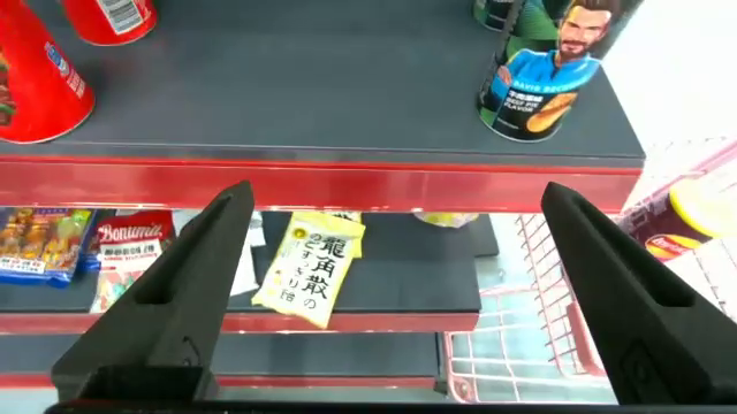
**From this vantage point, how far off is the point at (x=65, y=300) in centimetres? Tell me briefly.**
61.6 centimetres.

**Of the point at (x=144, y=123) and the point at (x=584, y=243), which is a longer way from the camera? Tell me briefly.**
The point at (x=144, y=123) is further.

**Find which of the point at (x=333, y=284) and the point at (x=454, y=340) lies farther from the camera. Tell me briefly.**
The point at (x=454, y=340) is the farther one.

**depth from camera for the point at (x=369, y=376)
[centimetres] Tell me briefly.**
Maybe 94.8 centimetres.

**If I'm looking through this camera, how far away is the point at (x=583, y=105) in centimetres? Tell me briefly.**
I'd estimate 29.9 centimetres.

